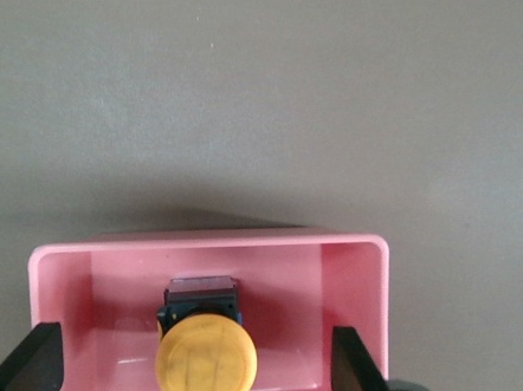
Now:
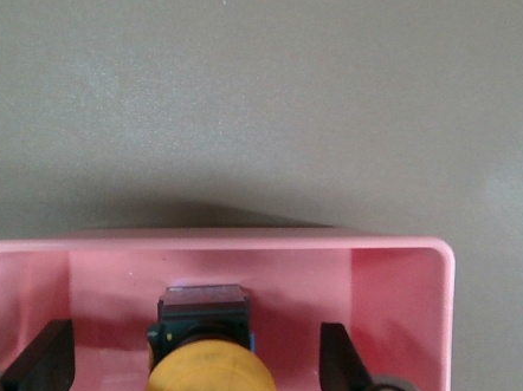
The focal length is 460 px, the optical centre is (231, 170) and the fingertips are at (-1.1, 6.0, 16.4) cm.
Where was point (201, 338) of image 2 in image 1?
[198, 313]
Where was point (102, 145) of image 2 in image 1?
[115, 165]
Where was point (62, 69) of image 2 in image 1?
[80, 103]
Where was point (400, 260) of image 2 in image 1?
[352, 252]
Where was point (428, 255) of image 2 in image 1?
[370, 248]
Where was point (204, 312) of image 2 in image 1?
[201, 297]
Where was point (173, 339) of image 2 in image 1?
[177, 317]
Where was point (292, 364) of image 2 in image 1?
[275, 339]
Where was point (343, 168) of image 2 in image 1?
[314, 177]
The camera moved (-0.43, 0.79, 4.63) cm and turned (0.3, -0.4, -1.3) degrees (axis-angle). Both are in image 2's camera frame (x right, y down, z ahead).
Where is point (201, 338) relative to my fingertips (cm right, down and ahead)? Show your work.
Same point in image 1: (198, 313)
Lens distortion: small
With the camera's turn undone = (198, 313) rotated by (-0.3, 0.4, 1.3) degrees = (198, 315)
Parallax in y = 315 − 338 = -23 px
Pixels from centre = 315 − 170 = 145 px
Depth = (focal length × move down − pixels from centre × move ahead) / parallax = (460 × 0.79 − 145 × 4.63) / (-23) = (363.4 − 671.35) / (-23) = -307.95 / (-23) = 13.4 cm
Right of the camera = (x − centre x) × depth / focal length = (201 − 231) × 13.4 / 460 = -0.9 cm
Down from the camera = (y − centre y) × depth / focal length = (338 − 170) × 13.4 / 460 = 4.9 cm
From the fingertips = (right, down, depth) − fingertips = (-0.9, 4.9, 13.4) − (-1.1, 6.0, 16.4) = (0.2, -1.1, -3.0) cm
Between the fingers? maybe
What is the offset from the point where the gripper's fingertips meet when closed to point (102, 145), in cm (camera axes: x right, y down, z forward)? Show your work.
Same point in image 1: (115, 165)
Lens distortion: small
With the camera's turn undone = (115, 165) rotated by (-0.3, 0.4, 1.3) degrees = (119, 165)
Parallax in y = 165 − 145 = 20 px
Pixels from centre = 165 − 170 = -5 px
Depth = (focal length × move down − pixels from centre × move ahead) / parallax = (460 × 0.79 − (-5) × 4.63) / 20 = (363.4 − (-23.15)) / 20 = 386.55 / 20 = 19.3 cm
Right of the camera = (x − centre x) × depth / focal length = (102 − 231) × 19.3 / 460 = -5.4 cm
Down from the camera = (y − centre y) × depth / focal length = (145 − 170) × 19.3 / 460 = -1.0 cm
From the fingertips = (right, down, depth) − fingertips = (-5.4, -1.0, 19.3) − (-1.1, 6.0, 16.4) = (-4.3, -7.0, 2.9) cm
Between the fingers? no
